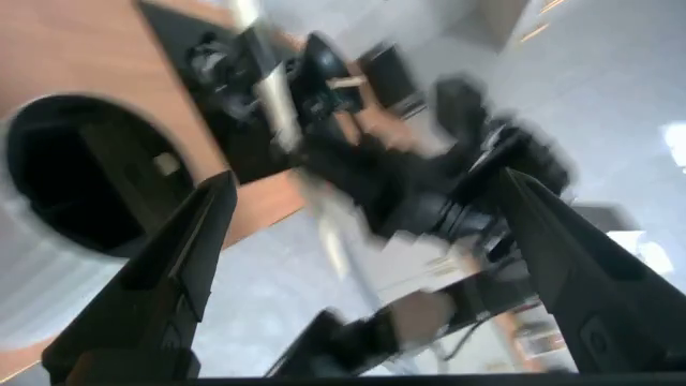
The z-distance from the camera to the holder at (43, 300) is 0.27 meters.
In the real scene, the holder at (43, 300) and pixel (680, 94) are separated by 2.44 meters, point to point.
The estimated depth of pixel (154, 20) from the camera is 0.70 meters.
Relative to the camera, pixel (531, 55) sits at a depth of 1.94 meters.
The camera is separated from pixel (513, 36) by 1.78 meters.
